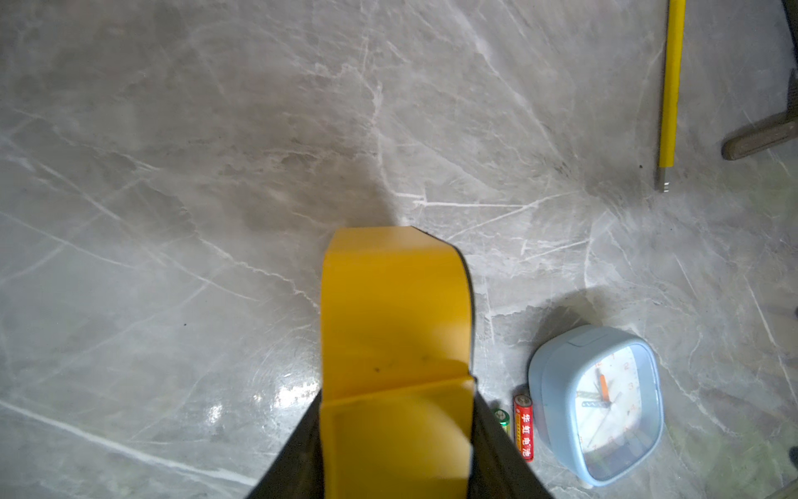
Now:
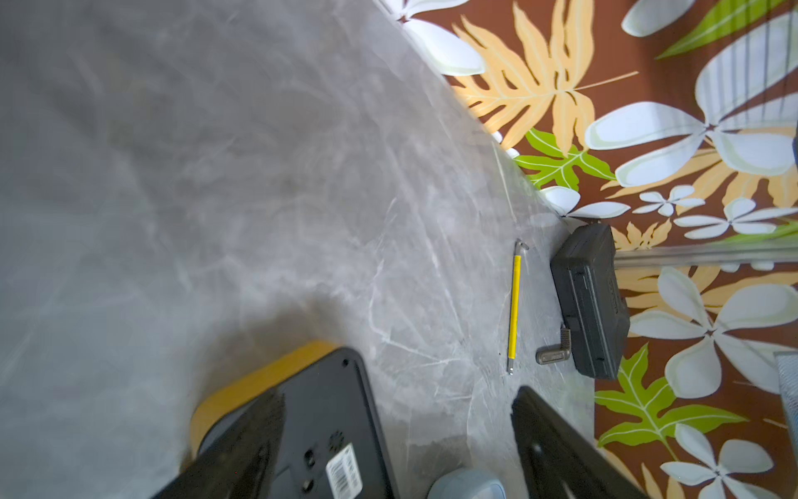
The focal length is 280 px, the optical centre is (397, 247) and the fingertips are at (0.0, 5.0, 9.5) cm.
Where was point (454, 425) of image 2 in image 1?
[561, 281]
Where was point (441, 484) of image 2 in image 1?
[546, 351]
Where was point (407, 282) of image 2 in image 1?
[436, 106]
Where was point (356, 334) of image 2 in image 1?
[371, 207]
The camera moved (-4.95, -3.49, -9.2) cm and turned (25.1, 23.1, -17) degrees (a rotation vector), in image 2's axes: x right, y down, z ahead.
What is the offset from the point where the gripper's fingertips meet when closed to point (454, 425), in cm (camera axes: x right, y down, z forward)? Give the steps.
Match in image 1: (561, 281)
Lens distortion: small
Corrected for the turn = (561, 281) rotated by (-25.1, -23.1, 17) degrees = (413, 442)
Shift in x = 413 - 454 = -41 px
Pixels from centre = 413 - 397 = 16 px
Depth = (focal length × move right - pixels from centre × move ahead) / shift = (280 × (-4.95) - 16 × (-9.2)) / (-41) = (-1386 - (-147.2)) / (-41) = -1238.8 / (-41) = 30.2 cm
Right of the camera ≈ 6.1 cm
Down from the camera ≈ 18.0 cm
From the fingertips = (right, down, depth) - fingertips = (6.1, 18.0, 30.2) - (0.0, 5.0, 9.5) = (6.1, 13.0, 20.7) cm
Would closing now pinch that exact spot? no
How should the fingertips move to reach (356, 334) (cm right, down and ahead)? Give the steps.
Match in image 1: (371, 207)
Lens distortion: small
Corrected for the turn = (371, 207) rotated by (-25.1, -23.1, 17) degrees = (238, 309)
Shift in x = 238 - 356 = -118 px
Pixels from centre = 238 - 397 = -159 px
Depth = (focal length × move right - pixels from centre × move ahead) / shift = (280 × (-4.95) - (-159) × (-9.2)) / (-118) = (-1386 - 1462.8) / (-118) = -2848.8 / (-118) = 24.1 cm
Right of the camera ≈ -3.5 cm
Down from the camera ≈ 7.0 cm
From the fingertips = (right, down, depth) - fingertips = (-3.5, 7.0, 24.1) - (0.0, 5.0, 9.5) = (-3.5, 2.0, 14.6) cm
Would closing now pinch that exact spot? no
